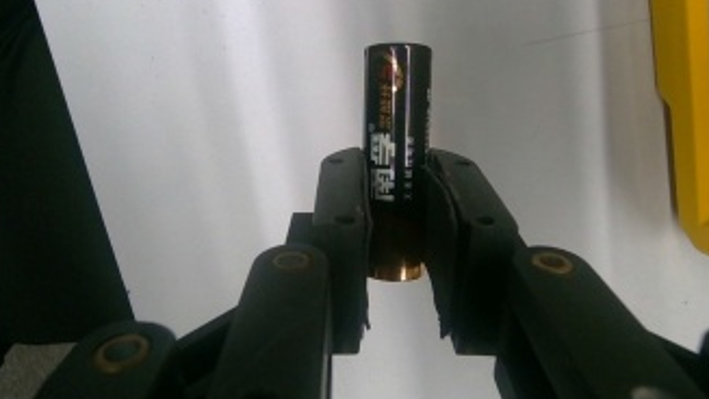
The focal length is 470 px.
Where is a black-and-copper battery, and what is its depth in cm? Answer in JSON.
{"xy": [393, 248], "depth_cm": 10.4}
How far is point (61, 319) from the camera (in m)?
0.34
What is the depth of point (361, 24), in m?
0.21
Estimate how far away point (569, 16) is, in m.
0.22
